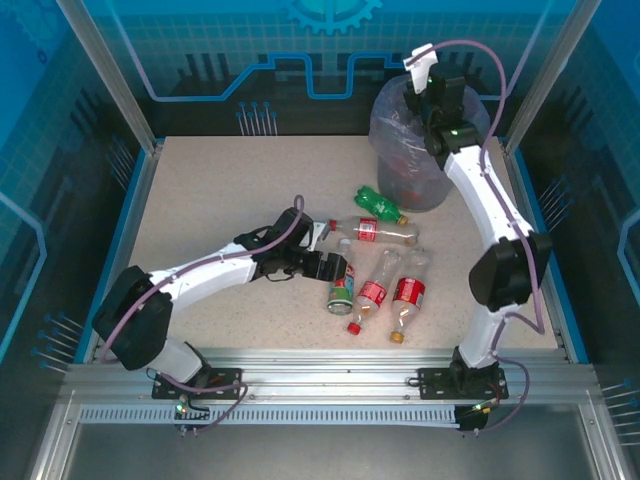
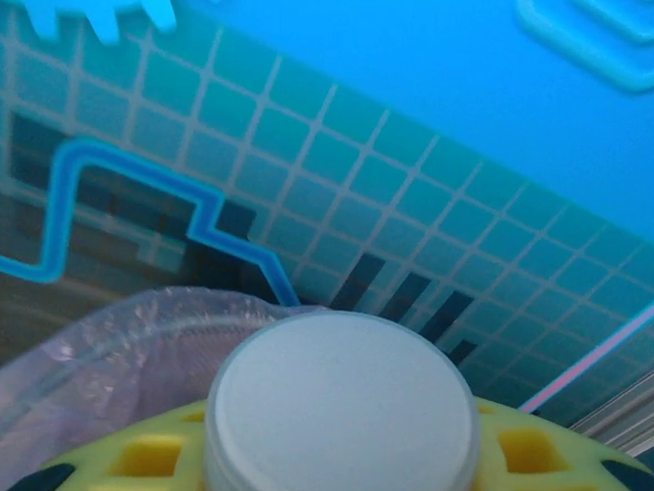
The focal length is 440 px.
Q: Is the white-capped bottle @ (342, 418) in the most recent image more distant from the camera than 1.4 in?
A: Yes
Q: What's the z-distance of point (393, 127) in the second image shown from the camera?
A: About 11.3 in
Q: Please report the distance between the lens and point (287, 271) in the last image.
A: About 14.0 in
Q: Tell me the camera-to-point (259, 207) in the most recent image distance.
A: About 12.7 in
